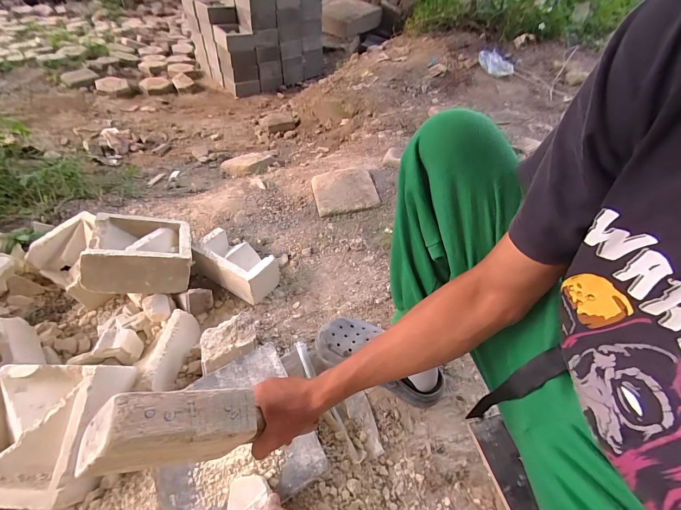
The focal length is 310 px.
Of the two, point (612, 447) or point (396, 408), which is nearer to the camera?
point (612, 447)

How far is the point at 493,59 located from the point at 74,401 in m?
2.347

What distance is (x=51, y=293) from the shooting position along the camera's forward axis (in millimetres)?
782

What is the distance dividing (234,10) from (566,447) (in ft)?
8.330

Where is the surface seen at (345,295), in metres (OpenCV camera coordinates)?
(0.013, 0.105, 0.798)

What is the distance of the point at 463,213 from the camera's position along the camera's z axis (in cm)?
38.7

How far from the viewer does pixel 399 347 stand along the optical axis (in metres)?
0.376

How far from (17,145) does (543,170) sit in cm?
188.4

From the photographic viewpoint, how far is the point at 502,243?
327mm

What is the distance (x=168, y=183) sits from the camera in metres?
1.394

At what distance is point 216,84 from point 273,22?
0.573m

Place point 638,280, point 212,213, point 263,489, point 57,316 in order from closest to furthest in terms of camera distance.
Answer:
point 638,280, point 263,489, point 57,316, point 212,213

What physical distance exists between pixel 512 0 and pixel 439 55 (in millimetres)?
661

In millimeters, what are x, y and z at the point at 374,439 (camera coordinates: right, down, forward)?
(62, 337, 569)

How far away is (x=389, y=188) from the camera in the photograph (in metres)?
1.038

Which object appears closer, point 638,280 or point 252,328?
point 638,280

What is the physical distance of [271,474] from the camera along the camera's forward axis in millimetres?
478

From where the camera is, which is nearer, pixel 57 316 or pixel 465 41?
pixel 57 316

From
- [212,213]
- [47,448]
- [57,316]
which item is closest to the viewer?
[47,448]

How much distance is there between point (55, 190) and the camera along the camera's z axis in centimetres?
101.2

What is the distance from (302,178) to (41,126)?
152.9 centimetres

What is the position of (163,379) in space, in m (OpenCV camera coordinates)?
(-0.339, 0.239, 0.596)

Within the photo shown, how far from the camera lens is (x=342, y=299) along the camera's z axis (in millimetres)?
791
